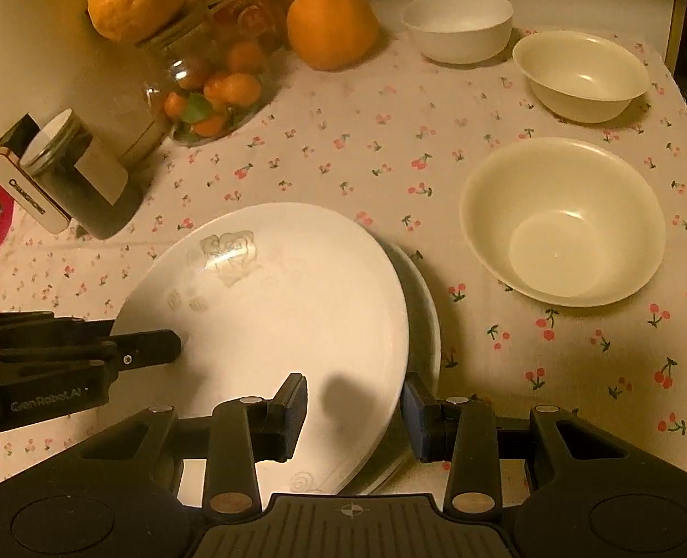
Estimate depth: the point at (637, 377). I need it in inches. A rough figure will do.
The camera is 7 in from the point at (637, 377).
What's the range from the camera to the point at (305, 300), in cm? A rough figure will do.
The depth is 19 cm.
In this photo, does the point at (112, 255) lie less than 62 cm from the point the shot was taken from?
Yes
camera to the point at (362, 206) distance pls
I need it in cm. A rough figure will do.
The point at (362, 206) sits about 29 cm away.
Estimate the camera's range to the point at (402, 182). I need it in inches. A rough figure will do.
11 in, roughly.
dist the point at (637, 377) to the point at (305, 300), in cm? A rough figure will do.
It's about 18 cm.
